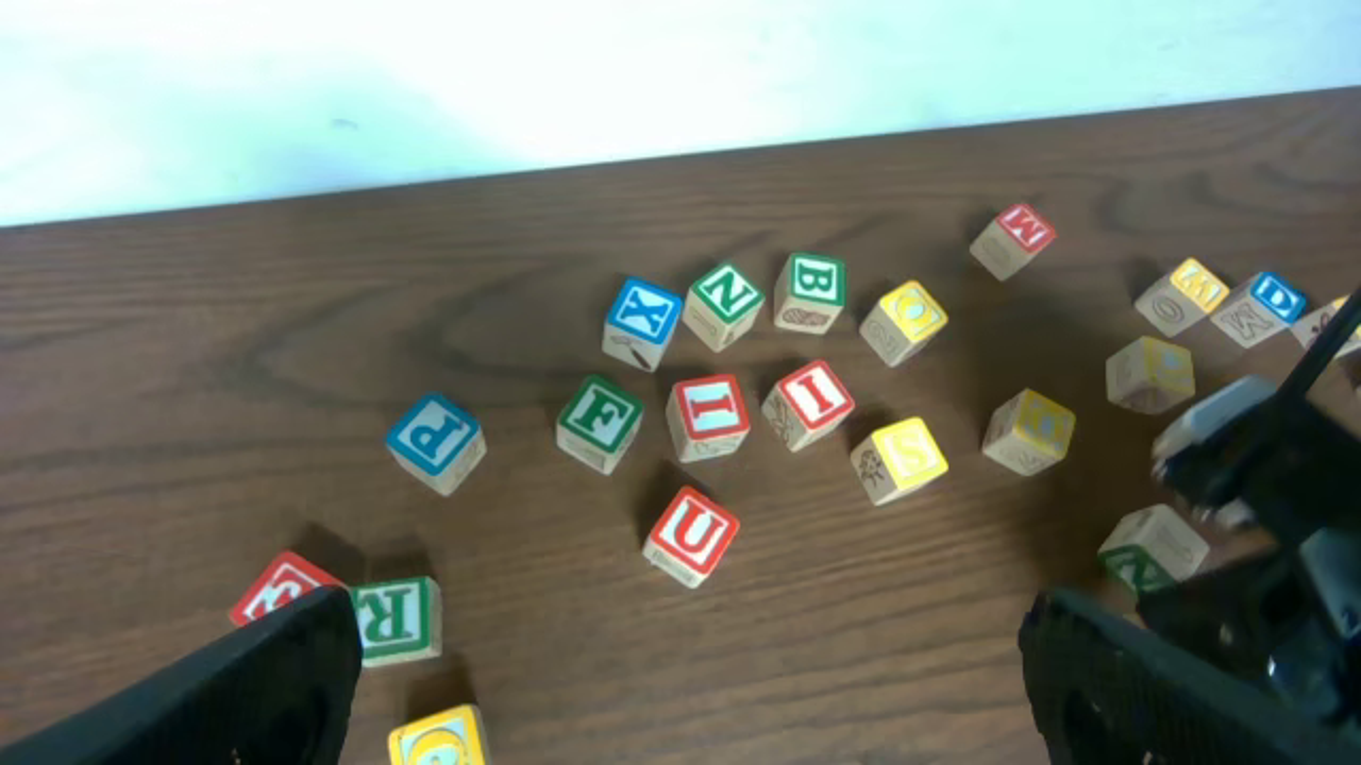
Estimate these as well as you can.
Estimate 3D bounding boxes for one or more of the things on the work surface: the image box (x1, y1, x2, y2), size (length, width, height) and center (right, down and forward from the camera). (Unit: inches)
1. wooden letter block: [642, 487, 740, 589]; [1.3, 1.2, 1.2]; [0.1, 2.8, 12.2] in
2. wooden letter block: [387, 393, 487, 495]; [1.3, 1.3, 1.2]; [-4.3, 1.2, 12.2] in
3. wooden letter block: [557, 376, 642, 476]; [1.3, 1.3, 1.2]; [-1.5, 0.9, 12.9] in
4. wooden letter block: [666, 374, 751, 463]; [1.4, 1.3, 1.2]; [0.4, 0.8, 13.2] in
5. wooden letter block: [851, 416, 948, 506]; [1.3, 1.2, 1.2]; [4.2, 1.6, 13.5] in
6. wooden letter block: [761, 359, 855, 453]; [1.3, 1.2, 1.2]; [2.5, 0.6, 13.7] in
7. wooden letter block: [602, 278, 683, 372]; [1.3, 1.3, 1.3]; [-0.8, -1.1, 13.9] in
8. wooden letter block: [982, 389, 1076, 476]; [1.3, 1.2, 1.2]; [7.1, 1.1, 14.3] in
9. wooden letter block: [683, 264, 763, 353]; [1.3, 1.2, 1.2]; [0.9, -1.4, 14.4] in
10. wooden letter block: [774, 253, 846, 334]; [1.4, 1.3, 1.2]; [2.7, -1.8, 14.9] in
11. wooden letter block: [859, 280, 948, 368]; [1.3, 1.2, 1.3]; [4.8, -1.1, 14.9] in

